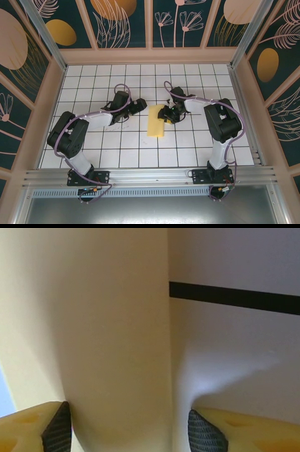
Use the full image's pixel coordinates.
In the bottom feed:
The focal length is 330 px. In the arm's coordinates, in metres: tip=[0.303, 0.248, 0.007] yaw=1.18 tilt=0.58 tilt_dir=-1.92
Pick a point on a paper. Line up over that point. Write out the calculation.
Paper: pixel (72, 258)
Spot straight below the gripper: (137, 416)
Offset right in the image: about -0.015 m
Offset up in the image: about 0.047 m
Image right, in the arm's axes = (cos(yaw), sin(yaw)) = (cos(1.18), sin(1.18)) = (0.381, 0.925)
Image up, in the arm's axes = (-sin(yaw), cos(yaw)) = (-0.925, 0.381)
Move = offset right * image right + offset up * image up = -0.015 * (0.381, 0.925) + 0.047 * (-0.925, 0.381) = (-0.049, 0.004) m
New position = tip + move = (0.303, 0.248) + (-0.049, 0.004) = (0.254, 0.252) m
Length of the move = sqrt((-0.049)^2 + 0.004^2) = 0.049 m
Lined up already (within 0.02 m)? 0.049 >= 0.02, so no
